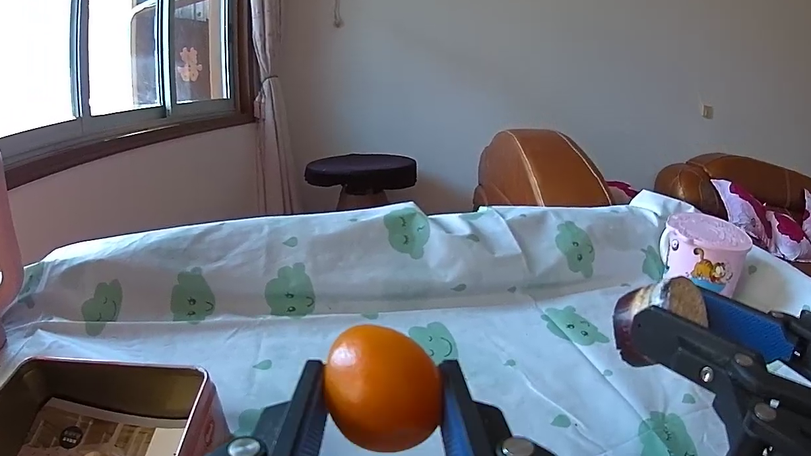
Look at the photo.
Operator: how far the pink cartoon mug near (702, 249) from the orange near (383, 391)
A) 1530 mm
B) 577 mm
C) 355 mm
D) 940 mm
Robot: C
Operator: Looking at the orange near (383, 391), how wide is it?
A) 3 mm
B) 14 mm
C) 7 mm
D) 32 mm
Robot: D
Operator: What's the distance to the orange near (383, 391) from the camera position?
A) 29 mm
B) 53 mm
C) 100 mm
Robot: C
